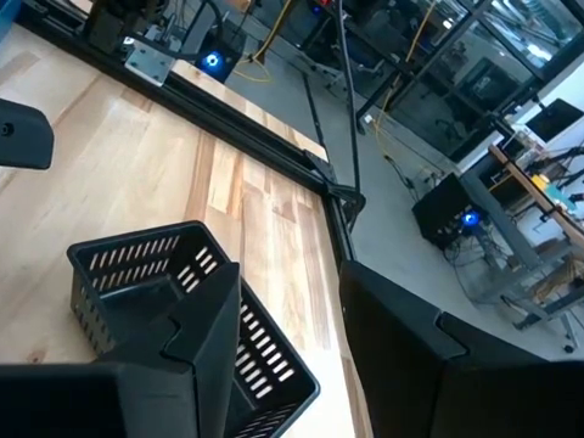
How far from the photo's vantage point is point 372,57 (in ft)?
13.713

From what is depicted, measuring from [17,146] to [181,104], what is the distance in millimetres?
379

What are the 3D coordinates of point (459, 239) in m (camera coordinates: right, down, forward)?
(1.392, 0.168, 3.421)

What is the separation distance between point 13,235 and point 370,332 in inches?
10.72

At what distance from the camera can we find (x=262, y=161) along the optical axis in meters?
0.571

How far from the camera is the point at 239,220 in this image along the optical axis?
1.444ft

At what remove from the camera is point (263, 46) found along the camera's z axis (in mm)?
4241

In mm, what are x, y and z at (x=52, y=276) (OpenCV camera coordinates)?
(-164, 40, 258)

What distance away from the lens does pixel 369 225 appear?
2.939 m

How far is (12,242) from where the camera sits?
25.6 centimetres

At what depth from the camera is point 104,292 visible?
271mm

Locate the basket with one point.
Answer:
[179, 292]

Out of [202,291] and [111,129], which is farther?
[111,129]

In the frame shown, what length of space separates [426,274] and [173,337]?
121.48 inches

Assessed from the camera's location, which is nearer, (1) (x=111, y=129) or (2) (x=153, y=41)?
(1) (x=111, y=129)

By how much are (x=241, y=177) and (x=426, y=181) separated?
4145 mm

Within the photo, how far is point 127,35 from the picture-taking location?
1.519ft

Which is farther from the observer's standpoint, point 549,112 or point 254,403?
point 549,112
